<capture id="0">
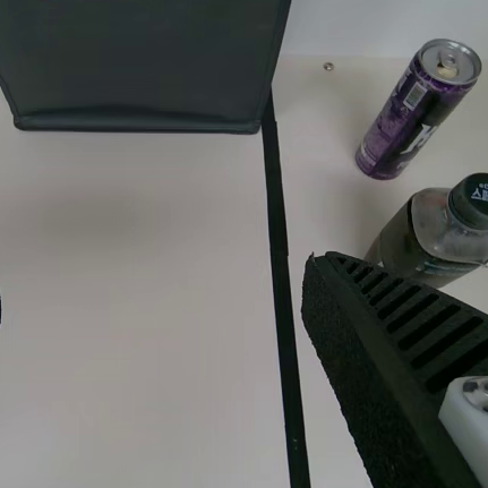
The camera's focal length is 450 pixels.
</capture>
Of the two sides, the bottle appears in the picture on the right.
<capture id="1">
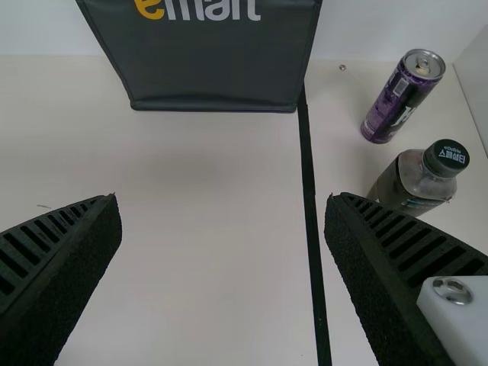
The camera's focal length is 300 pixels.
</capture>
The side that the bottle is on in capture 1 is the right.
